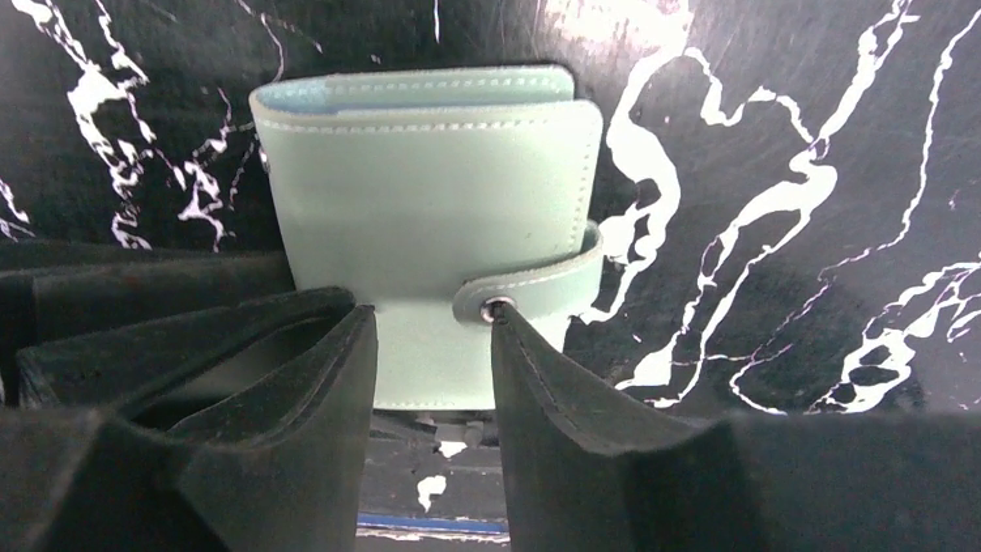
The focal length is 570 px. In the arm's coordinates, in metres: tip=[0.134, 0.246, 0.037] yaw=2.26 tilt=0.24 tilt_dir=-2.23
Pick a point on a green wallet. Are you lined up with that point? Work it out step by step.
Green wallet: at (433, 162)
Going straight down, the gripper lands at: (434, 295)
Offset right in the image ≈ 0.000 m
Offset up in the image ≈ 0.041 m
Image right, in the arm's axes = (cos(yaw), sin(yaw)) = (cos(2.26), sin(2.26)) = (-0.636, 0.772)
Image up, in the arm's axes = (-sin(yaw), cos(yaw)) = (-0.772, -0.636)
Move = offset right × image right + offset up × image up = 0.000 × (-0.636, 0.772) + 0.041 × (-0.772, -0.636) = (-0.032, -0.026) m
Goal = tip + move = (0.134, 0.246) + (-0.032, -0.026) = (0.102, 0.220) m
Length of the move = √((-0.032)² + (-0.026)²) = 0.041 m
Lined up (within 0.02 m)? 0.041 ≥ 0.02, so no
